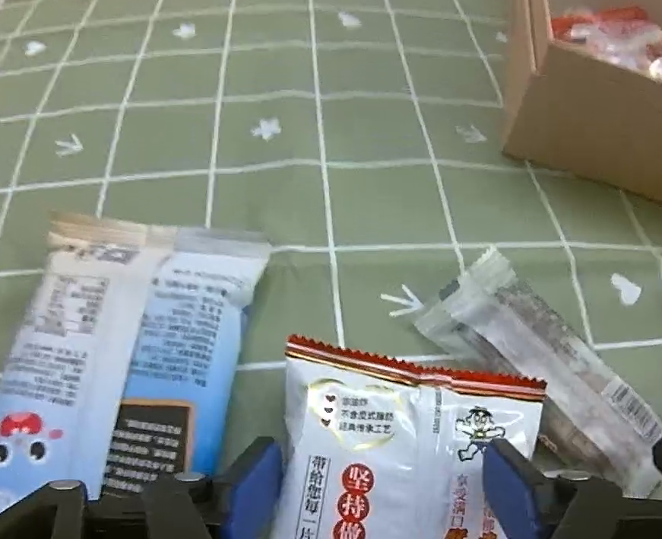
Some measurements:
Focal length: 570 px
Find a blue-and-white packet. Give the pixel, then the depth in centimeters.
(120,358), 17 centimeters

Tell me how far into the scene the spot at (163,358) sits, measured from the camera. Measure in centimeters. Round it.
17 centimeters

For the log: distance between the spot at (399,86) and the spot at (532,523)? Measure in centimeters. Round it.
24 centimeters

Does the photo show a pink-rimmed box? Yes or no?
No

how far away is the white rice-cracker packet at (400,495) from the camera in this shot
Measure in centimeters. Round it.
15 centimeters

